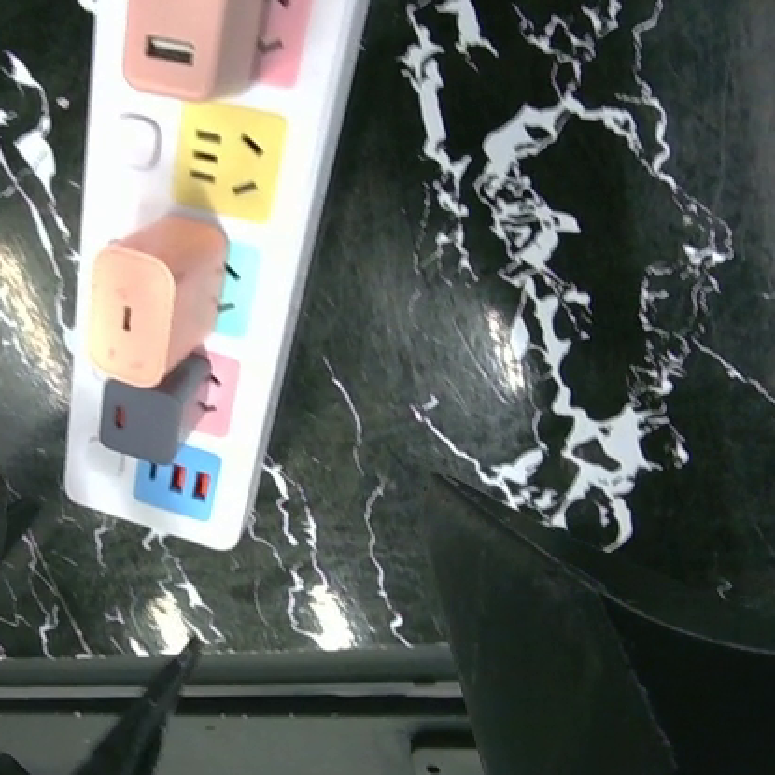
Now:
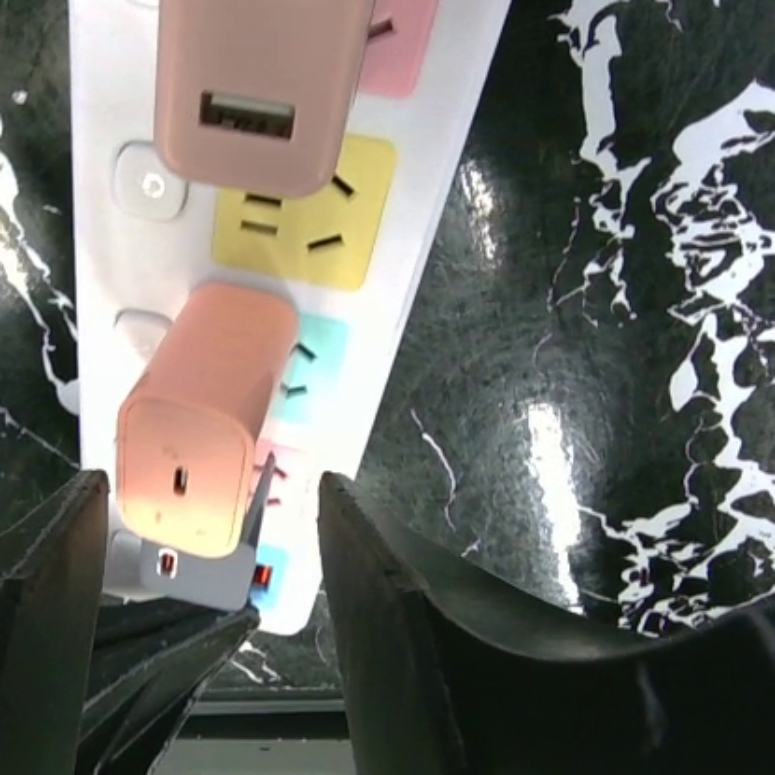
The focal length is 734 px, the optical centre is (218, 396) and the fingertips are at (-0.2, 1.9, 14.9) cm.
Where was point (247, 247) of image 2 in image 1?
[195, 190]
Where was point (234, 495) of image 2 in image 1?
[162, 330]
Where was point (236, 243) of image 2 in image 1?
[188, 187]
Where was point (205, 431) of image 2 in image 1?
[144, 273]
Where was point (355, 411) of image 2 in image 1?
[267, 325]
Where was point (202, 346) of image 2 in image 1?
[154, 238]
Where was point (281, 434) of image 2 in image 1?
[215, 343]
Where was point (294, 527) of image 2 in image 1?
[226, 434]
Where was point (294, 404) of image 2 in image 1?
[224, 318]
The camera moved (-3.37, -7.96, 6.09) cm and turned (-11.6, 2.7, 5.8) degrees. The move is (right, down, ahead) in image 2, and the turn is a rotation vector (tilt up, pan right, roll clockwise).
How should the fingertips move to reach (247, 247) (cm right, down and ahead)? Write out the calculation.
Same point in image 1: (195, 190)
Lens distortion: small
Without the rotation = (195, 190) rotated by (11.6, -2.7, -5.8) degrees = (126, 22)
Parallax in y = 22 - 247 = -225 px
Pixels from centre = 22 - 396 = -374 px
Depth = (focal length · move down - pixels from centre · move ahead) / parallax = (734 · (-7.96) - (-374) · 6.09) / (-225) = (-5842.64 - (-2277.66)) / (-225) = -3564.98 / (-225) = 15.8 cm
Right of the camera = (x - centre x) · depth / focal length = (247 - 218) · 15.8 / 734 = 0.6 cm
Down from the camera = (y - centre y) · depth / focal length = (247 - 396) · 15.8 / 734 = -3.2 cm
Offset = (right, down, depth) - fingertips = (0.6, -3.2, 15.8) - (-0.2, 1.9, 14.9) = (0.8, -5.1, 0.9) cm
Is that point where the fingertips would close? no
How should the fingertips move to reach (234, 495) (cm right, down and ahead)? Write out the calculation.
Same point in image 1: (162, 330)
Lens distortion: small
Without the rotation = (162, 330) rotated by (11.6, -2.7, -5.8) degrees = (110, 183)
Parallax in y = 183 - 495 = -312 px
Pixels from centre = 183 - 396 = -213 px
Depth = (focal length · move down - pixels from centre · move ahead) / parallax = (734 · (-7.96) - (-213) · 6.09) / (-312) = (-5842.64 - (-1297.17)) / (-312) = -4545.47 / (-312) = 14.6 cm
Right of the camera = (x - centre x) · depth / focal length = (234 - 218) · 14.6 / 734 = 0.3 cm
Down from the camera = (y - centre y) · depth / focal length = (495 - 396) · 14.6 / 734 = 2.0 cm
Offset = (right, down, depth) - fingertips = (0.3, 2.0, 14.6) - (-0.2, 1.9, 14.9) = (0.5, 0.1, -0.3) cm
Is that point where the fingertips would close? yes
